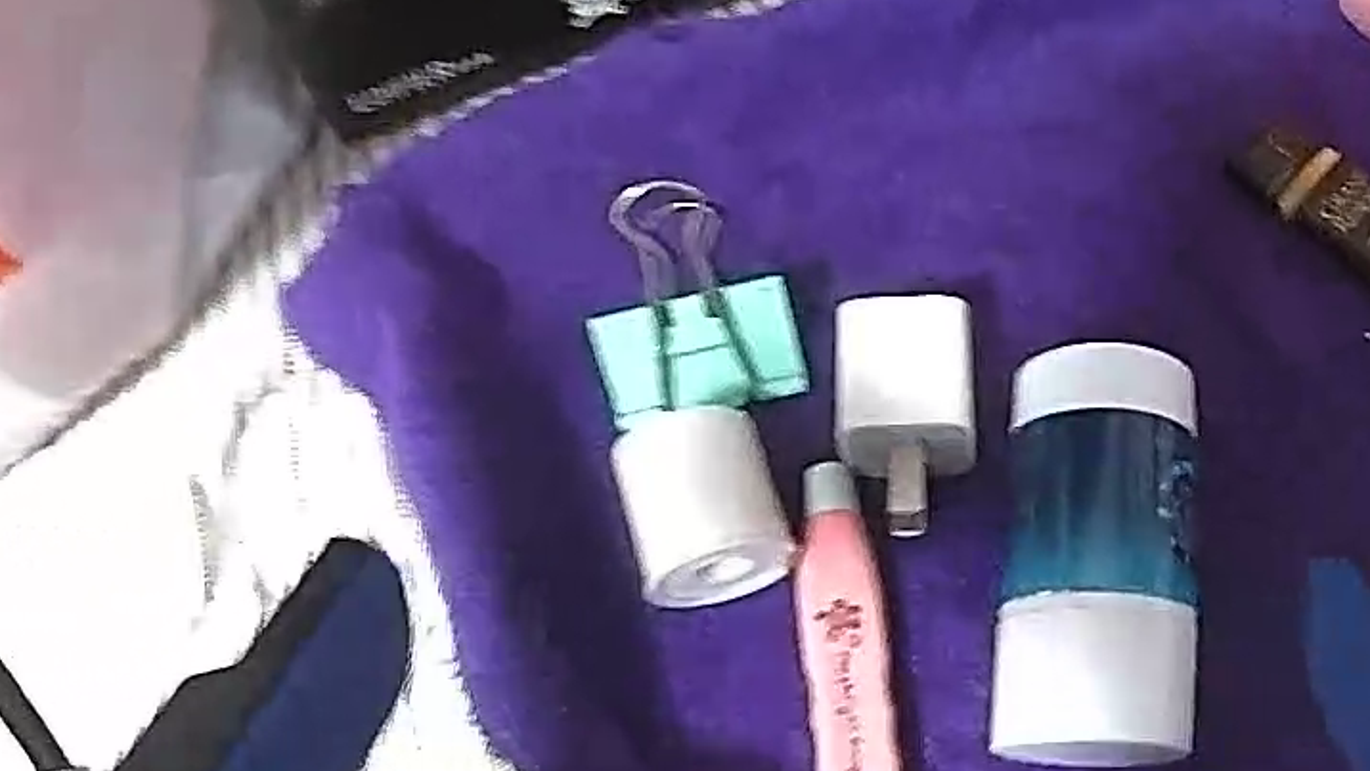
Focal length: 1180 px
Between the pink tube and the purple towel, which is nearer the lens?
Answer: Going with the pink tube.
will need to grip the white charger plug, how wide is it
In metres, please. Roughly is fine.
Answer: Roughly 0.03 m.
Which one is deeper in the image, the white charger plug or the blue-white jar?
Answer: The white charger plug is more distant.
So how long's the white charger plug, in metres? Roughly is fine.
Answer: I make the white charger plug about 0.04 m.
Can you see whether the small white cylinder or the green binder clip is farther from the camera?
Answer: The green binder clip is the farther one.
